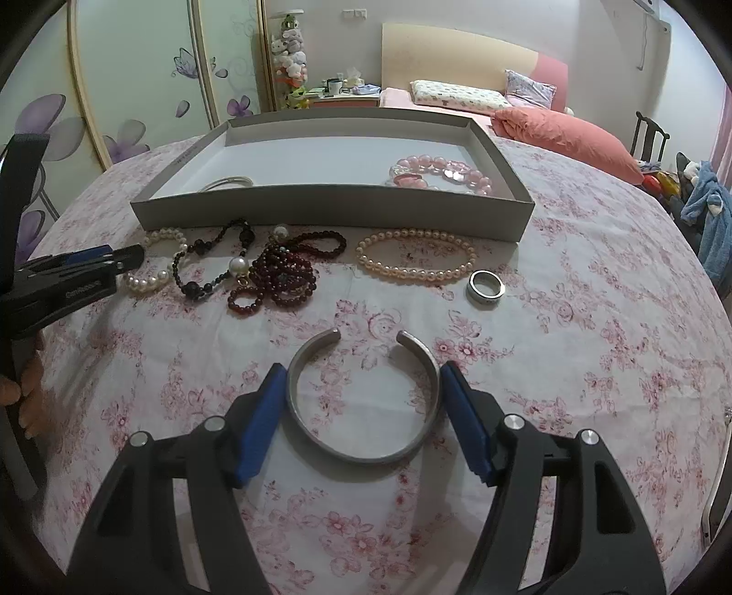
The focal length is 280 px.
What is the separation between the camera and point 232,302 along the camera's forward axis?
0.146m

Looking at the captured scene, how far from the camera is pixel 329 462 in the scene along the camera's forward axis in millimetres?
100

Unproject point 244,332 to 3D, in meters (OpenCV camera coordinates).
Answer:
(-0.063, 0.018, 0.137)

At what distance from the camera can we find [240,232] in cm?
18.8

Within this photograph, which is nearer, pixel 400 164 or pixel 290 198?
pixel 290 198

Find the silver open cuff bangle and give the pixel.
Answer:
(362, 453)

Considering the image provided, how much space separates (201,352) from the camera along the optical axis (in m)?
0.129

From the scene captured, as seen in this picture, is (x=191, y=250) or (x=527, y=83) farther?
(x=527, y=83)

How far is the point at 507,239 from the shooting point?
177 millimetres

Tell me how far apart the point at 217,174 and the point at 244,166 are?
0.030 m

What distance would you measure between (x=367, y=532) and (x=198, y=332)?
0.427 ft

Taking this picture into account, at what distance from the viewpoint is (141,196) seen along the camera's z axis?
18.6cm

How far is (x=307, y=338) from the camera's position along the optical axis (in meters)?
0.136

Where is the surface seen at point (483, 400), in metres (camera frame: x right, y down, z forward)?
(0.041, 0.035, 0.087)

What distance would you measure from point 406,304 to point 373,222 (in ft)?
0.210

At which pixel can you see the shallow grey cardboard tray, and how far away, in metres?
(334, 211), 0.176 metres

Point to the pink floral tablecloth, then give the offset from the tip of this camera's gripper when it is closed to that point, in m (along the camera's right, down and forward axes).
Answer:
(572, 321), offset (0.127, -0.023, 0.009)

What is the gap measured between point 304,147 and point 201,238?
165 mm

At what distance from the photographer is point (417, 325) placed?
140 mm

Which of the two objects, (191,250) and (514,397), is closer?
(514,397)
